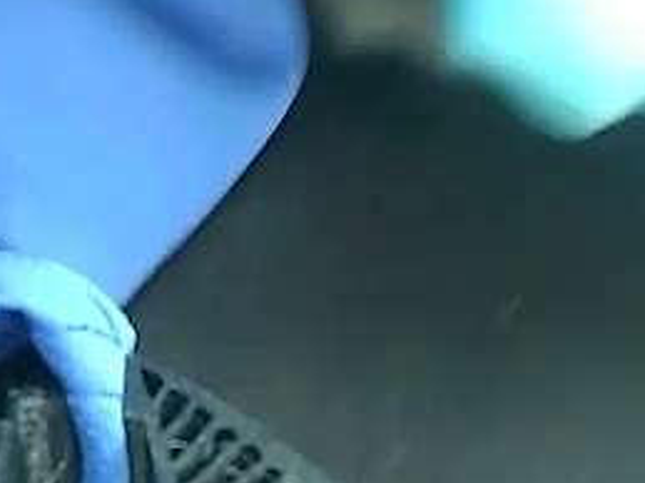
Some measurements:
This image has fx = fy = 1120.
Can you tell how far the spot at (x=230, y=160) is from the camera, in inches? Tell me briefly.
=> Looking through the camera, the spot at (x=230, y=160) is about 8.7in away.
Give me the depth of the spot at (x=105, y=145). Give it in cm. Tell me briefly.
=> The z-distance from the camera to the spot at (x=105, y=145) is 21.3cm.
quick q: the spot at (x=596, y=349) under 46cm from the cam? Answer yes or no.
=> yes
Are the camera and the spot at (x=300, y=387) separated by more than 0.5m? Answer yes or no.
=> no
